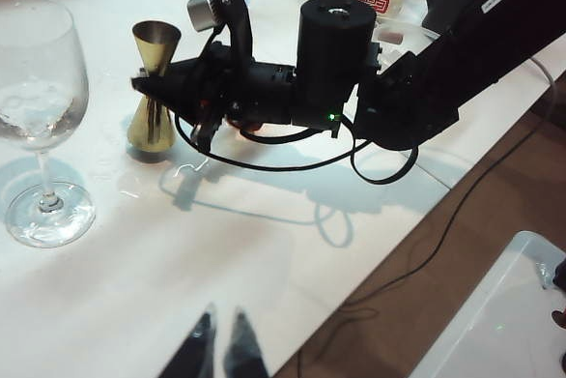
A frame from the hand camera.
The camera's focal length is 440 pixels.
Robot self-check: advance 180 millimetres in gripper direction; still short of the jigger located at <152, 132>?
yes
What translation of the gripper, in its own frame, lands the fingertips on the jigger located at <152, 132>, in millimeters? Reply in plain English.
Go 112 millimetres to the left, 121 millimetres down and 340 millimetres forward.
